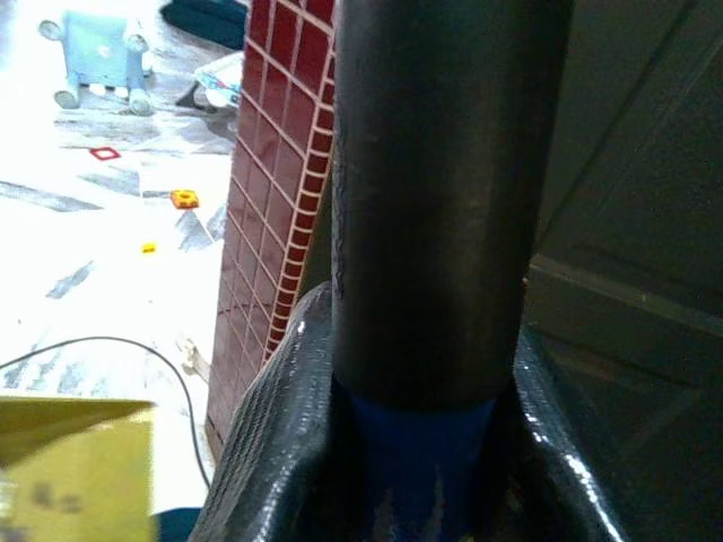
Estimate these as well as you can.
Input: Work out how much farther the surface at (114, 269) lies from the camera than the surface at (687, 378) does. Use metres.
Output: Behind the surface at (687, 378), at a greater camera distance, sits the surface at (114, 269), by 0.629 m.
Input: ok so the surface at (55, 280) and the surface at (670, 321), which one is further away from the camera in this shot
Output: Given the surface at (55, 280) and the surface at (670, 321), the farther one from the lens is the surface at (55, 280).
Input: How far does the surface at (186, 440) lie from the point of view of this shot in metres?
Output: The surface at (186, 440) has a depth from the camera of 0.861 m.
Input: Tell me the distance from the viewpoint to the surface at (35, 320). Use metres.
Output: The surface at (35, 320) sits 0.974 m from the camera.
Input: Estimate how far from the lens the surface at (146, 333) is. Use metres.
Output: In camera coordinates, the surface at (146, 333) has a depth of 1.014 m.
